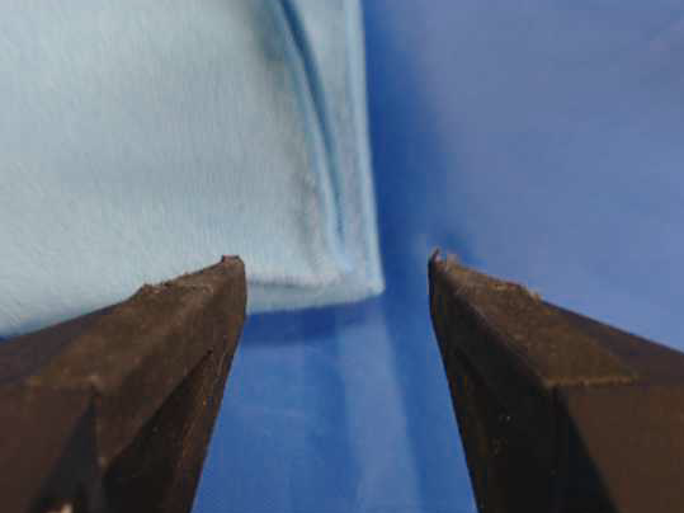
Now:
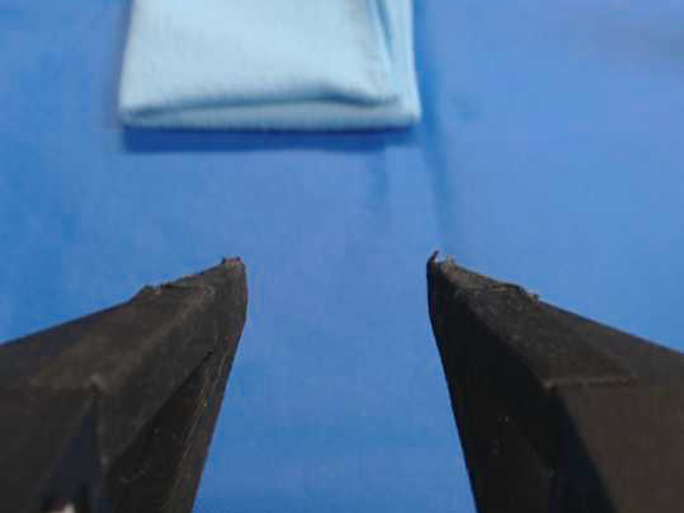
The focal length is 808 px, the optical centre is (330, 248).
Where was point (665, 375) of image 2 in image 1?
on the gripper
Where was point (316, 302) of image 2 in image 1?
out of view
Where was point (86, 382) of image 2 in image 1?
on the gripper
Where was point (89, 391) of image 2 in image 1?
on the gripper
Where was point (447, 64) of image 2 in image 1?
[423, 160]
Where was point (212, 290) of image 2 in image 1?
on the gripper
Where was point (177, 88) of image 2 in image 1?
[17, 306]
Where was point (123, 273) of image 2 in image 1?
out of view
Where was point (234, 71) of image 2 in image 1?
[99, 261]
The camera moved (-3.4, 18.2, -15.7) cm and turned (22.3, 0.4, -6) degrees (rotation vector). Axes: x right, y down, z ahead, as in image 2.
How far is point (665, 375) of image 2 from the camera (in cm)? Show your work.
In image 1: it moves with the camera, so can't triangulate
Depth by eye ≈ 9.5 cm
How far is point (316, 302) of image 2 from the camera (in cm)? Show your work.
In image 1: out of view, so can't triangulate
Depth by eye ≈ 34.4 cm
